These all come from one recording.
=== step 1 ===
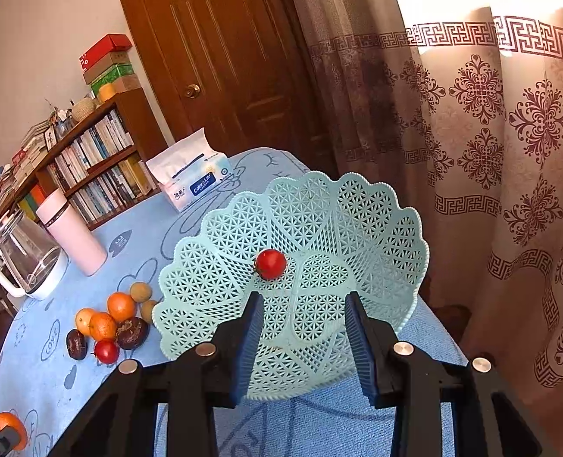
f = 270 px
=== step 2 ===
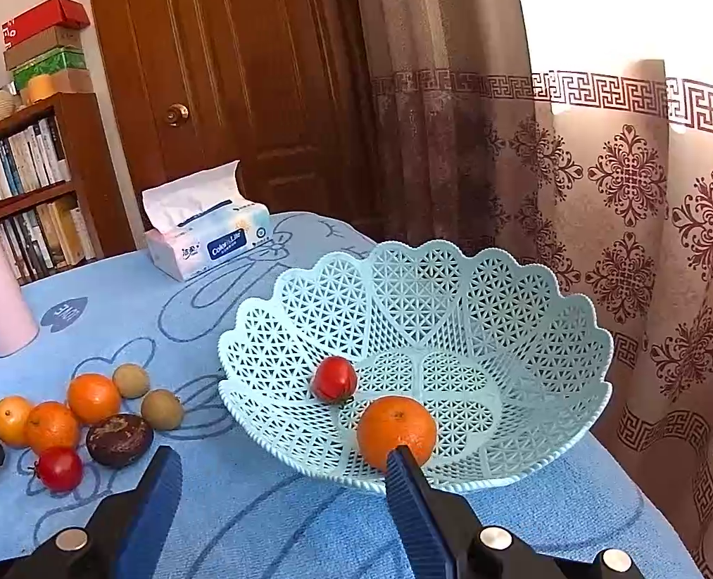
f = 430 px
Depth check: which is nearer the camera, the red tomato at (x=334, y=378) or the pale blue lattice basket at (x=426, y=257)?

the red tomato

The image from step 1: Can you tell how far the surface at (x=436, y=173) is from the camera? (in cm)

about 53.3cm

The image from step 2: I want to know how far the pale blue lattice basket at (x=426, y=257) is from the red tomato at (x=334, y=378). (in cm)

about 12.5cm

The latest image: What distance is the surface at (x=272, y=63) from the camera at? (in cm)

about 117.0cm

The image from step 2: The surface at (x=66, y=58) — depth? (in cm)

about 92.8cm

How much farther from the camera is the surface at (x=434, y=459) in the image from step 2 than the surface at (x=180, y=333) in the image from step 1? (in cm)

3.3cm

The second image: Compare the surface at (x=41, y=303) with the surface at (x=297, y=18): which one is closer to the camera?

the surface at (x=41, y=303)

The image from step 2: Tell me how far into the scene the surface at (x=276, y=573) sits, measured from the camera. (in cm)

about 15.7cm

